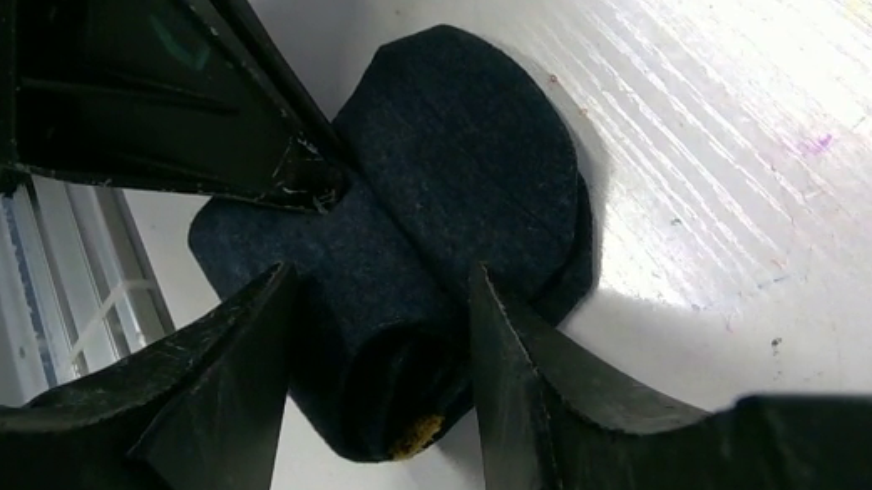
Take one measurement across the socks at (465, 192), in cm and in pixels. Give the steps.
True size ≈ 7.9 cm
Endpoints: (300, 341), (556, 112)
Apparent size = √((556 - 300)² + (341 - 112)²) = 343 px
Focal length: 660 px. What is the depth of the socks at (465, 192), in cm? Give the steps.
Distance = focal length · true size / apparent size = 660 · 7.9 / 343 = 15.2 cm
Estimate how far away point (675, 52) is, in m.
0.14
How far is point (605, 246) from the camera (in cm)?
14.4
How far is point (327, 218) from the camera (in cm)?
17.0
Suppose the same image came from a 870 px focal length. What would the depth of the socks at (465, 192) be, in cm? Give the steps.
Distance = focal length · true size / apparent size = 870 · 7.9 / 343 = 20.0 cm
